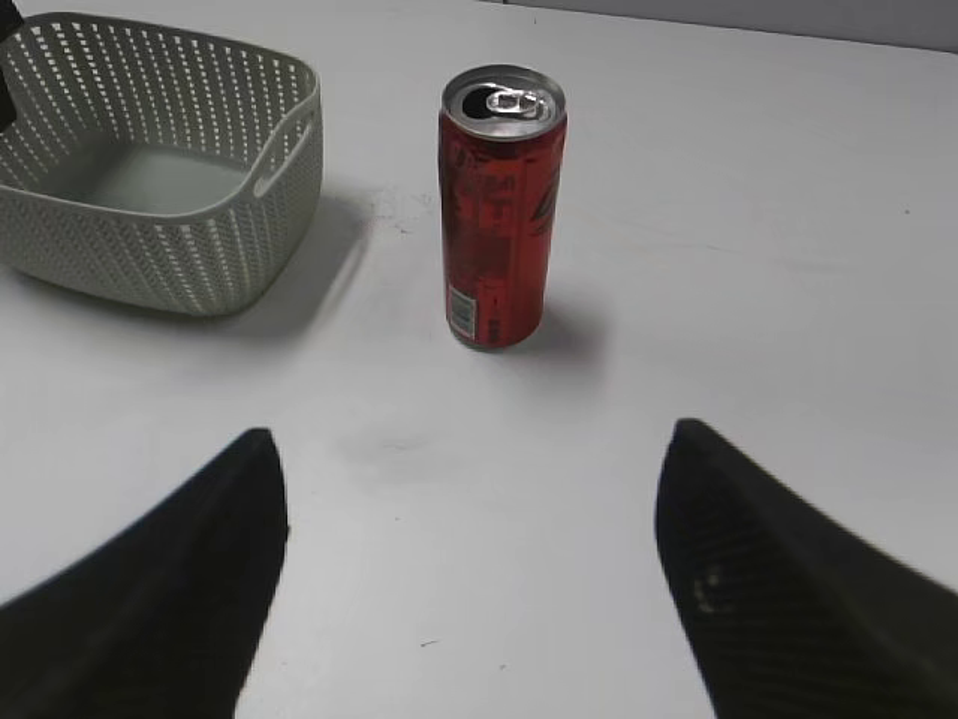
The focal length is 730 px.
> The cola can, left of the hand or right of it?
Right
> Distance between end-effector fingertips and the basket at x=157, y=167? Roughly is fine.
18 inches
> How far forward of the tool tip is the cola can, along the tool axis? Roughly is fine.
8 inches
